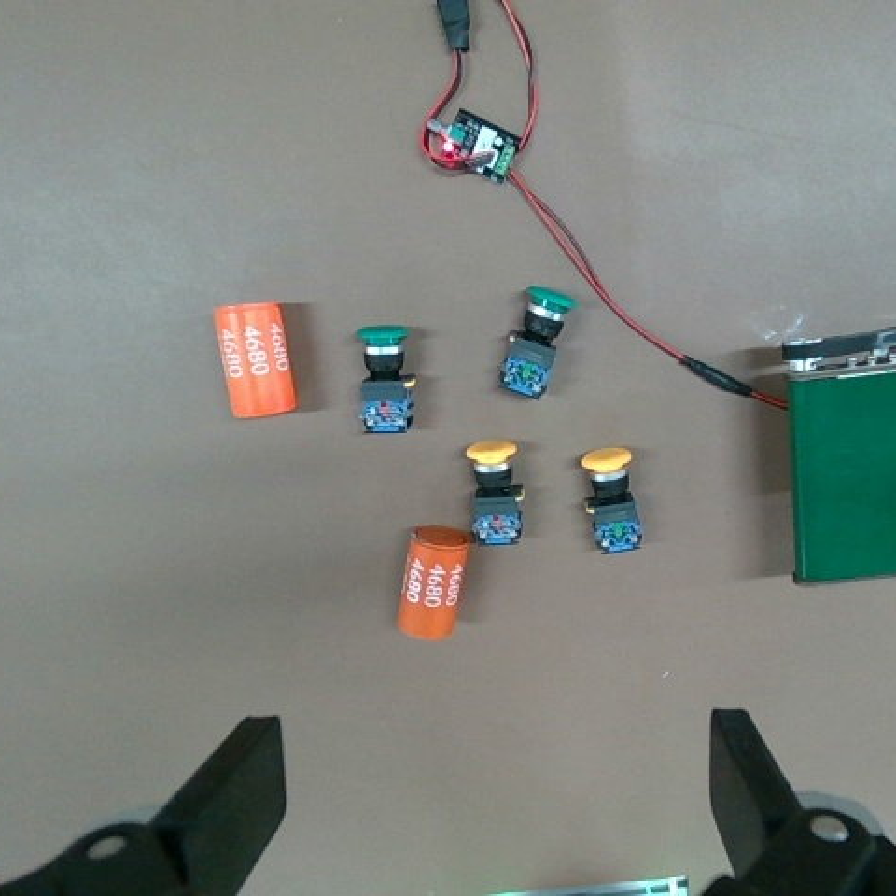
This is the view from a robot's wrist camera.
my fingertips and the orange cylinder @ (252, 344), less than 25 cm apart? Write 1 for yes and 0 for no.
0
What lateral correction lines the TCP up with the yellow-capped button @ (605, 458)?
right by 5.4 cm
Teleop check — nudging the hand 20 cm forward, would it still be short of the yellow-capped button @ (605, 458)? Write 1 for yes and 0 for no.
1
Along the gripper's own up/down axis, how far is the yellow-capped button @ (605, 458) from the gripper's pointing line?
up by 2.6 cm
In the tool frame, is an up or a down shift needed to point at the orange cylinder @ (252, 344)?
up
